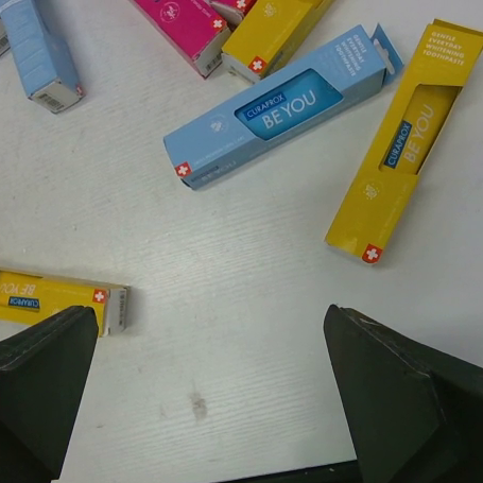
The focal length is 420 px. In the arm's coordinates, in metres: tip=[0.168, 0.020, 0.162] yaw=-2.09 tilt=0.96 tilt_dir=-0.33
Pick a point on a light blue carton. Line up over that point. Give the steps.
Light blue carton: at (351, 68)
Where the gripper would land: (262, 292)
Offset right in the picture ~ 0.063 m
Offset up in the picture ~ 0.149 m
Picture right, in the arm's axes = (cos(yaw), sin(yaw)) = (cos(-2.09), sin(-2.09)) = (-0.496, -0.868)
Picture up, in the arm's axes = (-sin(yaw), cos(yaw)) = (0.868, -0.496)
Move = offset right * picture right + offset up * picture up = 0.063 * (-0.496, -0.868) + 0.149 * (0.868, -0.496) = (0.098, -0.129) m
Target = tip + move = (0.168, 0.020) + (0.098, -0.129) = (0.266, -0.109) m
Length of the move = sqrt(0.098**2 + (-0.129)**2) = 0.162 m
Lined up already (within 0.02 m)? 0.162 >= 0.02, so no
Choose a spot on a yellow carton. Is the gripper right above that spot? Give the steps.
Yellow carton: at (450, 48)
Where the gripper would land: (262, 292)
Offset right in the picture ~ 0.122 m
Offset up in the picture ~ 0.155 m
Picture right, in the arm's axes = (cos(yaw), sin(yaw)) = (cos(-2.09), sin(-2.09)) = (-0.496, -0.868)
Picture up, in the arm's axes = (-sin(yaw), cos(yaw)) = (0.868, -0.496)
Move = offset right * picture right + offset up * picture up = 0.122 * (-0.496, -0.868) + 0.155 * (0.868, -0.496) = (0.074, -0.183) m
Target = tip + move = (0.168, 0.020) + (0.074, -0.183) = (0.242, -0.163) m
Length of the move = sqrt(0.074**2 + (-0.183)**2) = 0.197 m
Lined up (within 0.02 m)? 0.197 >= 0.02, so no
